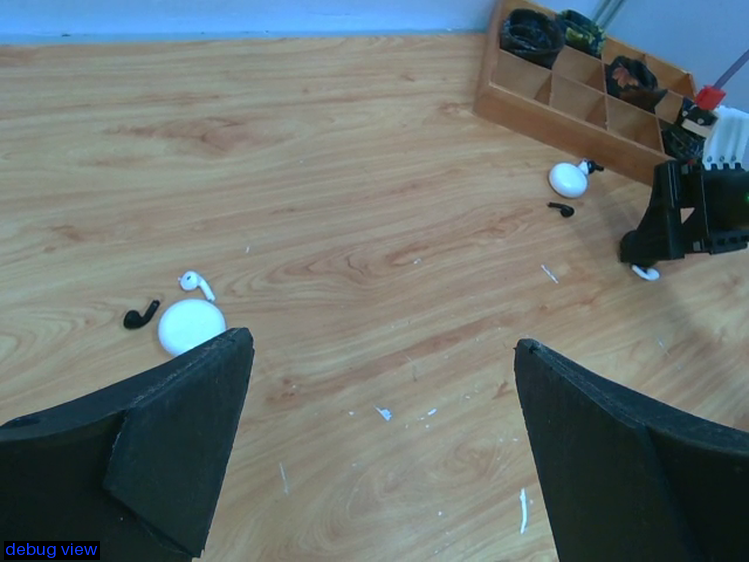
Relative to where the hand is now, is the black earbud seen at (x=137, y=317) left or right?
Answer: Left
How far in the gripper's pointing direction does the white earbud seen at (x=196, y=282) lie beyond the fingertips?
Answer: ~16.1 cm
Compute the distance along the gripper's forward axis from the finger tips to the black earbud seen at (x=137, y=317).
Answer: ~12.1 cm
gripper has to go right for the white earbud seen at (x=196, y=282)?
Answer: No
